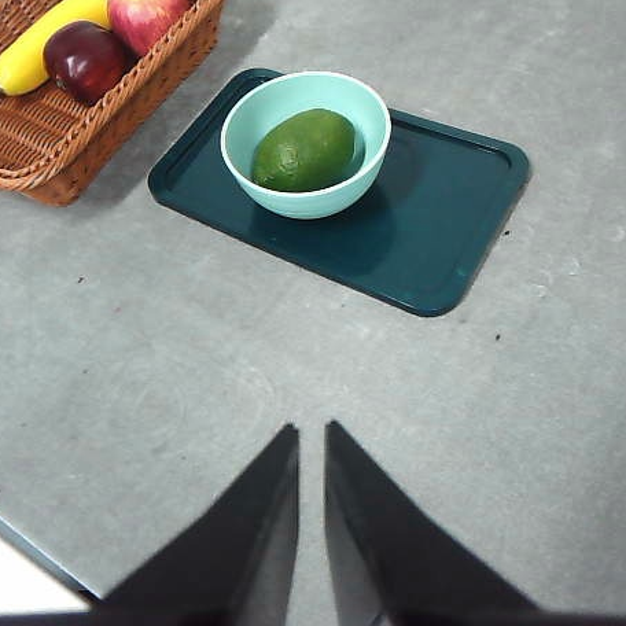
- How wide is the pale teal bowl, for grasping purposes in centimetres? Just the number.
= 11.5
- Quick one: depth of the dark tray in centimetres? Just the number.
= 43.7
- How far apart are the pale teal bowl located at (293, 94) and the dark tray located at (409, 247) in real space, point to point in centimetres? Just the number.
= 14.4
